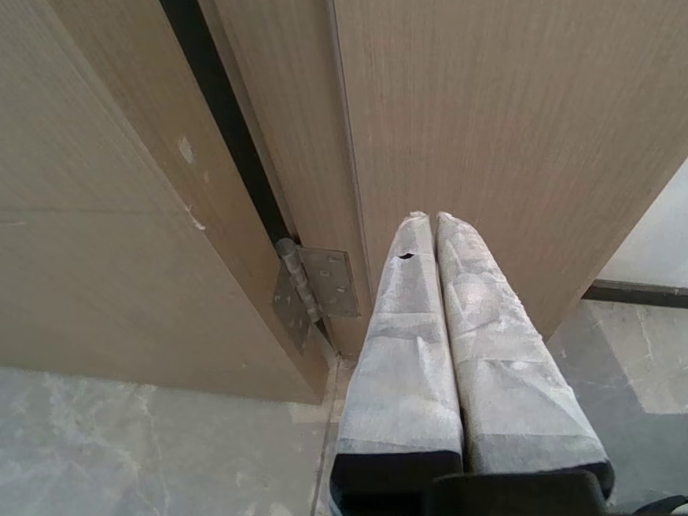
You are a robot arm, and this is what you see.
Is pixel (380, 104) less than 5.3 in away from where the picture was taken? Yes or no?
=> no
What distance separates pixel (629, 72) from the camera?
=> approximately 8.6 in
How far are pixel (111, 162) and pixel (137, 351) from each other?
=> approximately 14.3 in
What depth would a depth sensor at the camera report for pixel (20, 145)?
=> approximately 10.0 in
